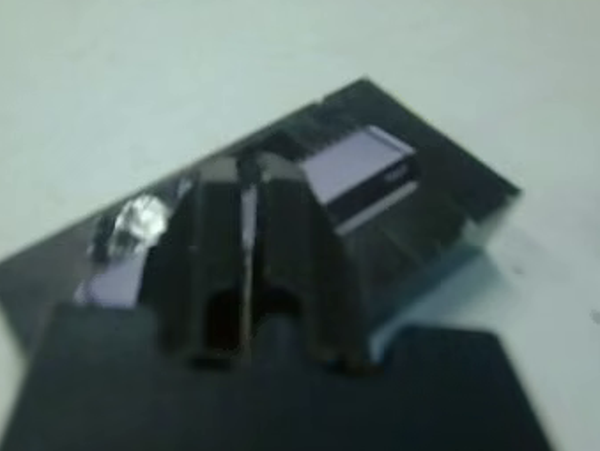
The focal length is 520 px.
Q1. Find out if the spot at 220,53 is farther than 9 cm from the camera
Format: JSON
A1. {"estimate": true}

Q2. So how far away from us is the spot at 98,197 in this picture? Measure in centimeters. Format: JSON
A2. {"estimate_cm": 14.9}

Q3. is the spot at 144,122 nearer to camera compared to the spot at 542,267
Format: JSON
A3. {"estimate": false}

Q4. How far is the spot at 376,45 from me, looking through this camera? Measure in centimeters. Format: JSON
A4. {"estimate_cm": 20.3}

